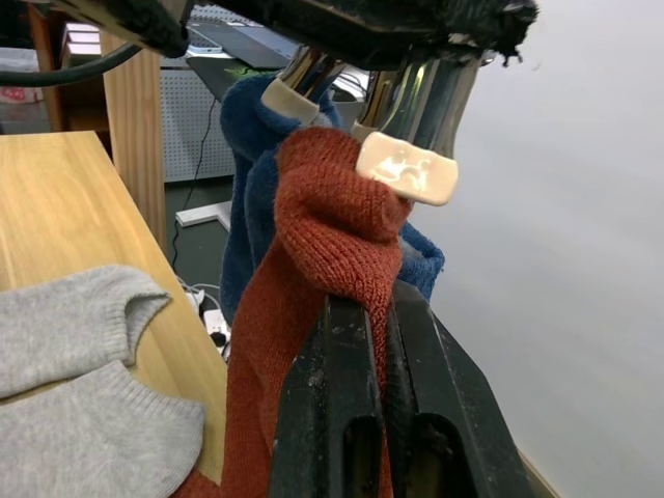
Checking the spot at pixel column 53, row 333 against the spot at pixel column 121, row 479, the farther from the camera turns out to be the spot at pixel column 53, row 333.
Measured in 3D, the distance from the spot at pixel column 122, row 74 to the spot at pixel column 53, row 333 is 23cm.
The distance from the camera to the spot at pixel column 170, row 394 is 23cm.
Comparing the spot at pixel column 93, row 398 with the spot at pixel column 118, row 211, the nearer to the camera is the spot at pixel column 93, row 398.
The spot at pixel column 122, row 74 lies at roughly 34cm from the camera.
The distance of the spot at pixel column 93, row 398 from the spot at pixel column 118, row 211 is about 19cm.
